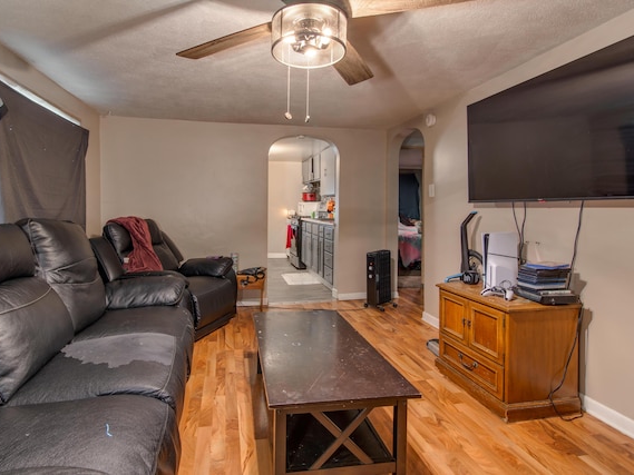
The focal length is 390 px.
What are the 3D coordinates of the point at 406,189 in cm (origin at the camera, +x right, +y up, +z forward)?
(181, 97, 779)

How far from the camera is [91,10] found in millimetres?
2083

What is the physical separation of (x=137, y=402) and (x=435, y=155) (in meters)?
3.41

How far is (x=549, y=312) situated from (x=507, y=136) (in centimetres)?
117

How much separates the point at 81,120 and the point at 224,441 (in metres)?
3.39

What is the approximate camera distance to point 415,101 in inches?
145

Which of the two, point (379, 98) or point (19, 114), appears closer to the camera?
point (19, 114)

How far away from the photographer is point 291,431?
67.0 inches

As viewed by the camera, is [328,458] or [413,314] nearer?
[328,458]

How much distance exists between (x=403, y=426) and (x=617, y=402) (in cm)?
140

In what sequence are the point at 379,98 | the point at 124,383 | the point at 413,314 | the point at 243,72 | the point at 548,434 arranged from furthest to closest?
the point at 413,314
the point at 379,98
the point at 243,72
the point at 548,434
the point at 124,383

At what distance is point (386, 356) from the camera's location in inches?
121

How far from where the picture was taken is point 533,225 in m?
2.62

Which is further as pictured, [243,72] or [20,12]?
[243,72]

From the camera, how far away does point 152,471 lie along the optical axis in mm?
1062

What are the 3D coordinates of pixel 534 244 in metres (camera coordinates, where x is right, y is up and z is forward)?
(1.47, -0.05, 2.60)

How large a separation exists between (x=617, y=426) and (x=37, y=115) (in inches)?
163

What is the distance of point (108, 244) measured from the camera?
3.15 meters

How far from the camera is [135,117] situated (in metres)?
4.36

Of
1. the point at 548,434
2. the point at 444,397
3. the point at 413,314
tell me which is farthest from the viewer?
the point at 413,314

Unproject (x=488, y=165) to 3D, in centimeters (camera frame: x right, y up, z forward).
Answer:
(124, 52, 276)

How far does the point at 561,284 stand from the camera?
7.31ft

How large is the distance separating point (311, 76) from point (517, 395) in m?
2.59
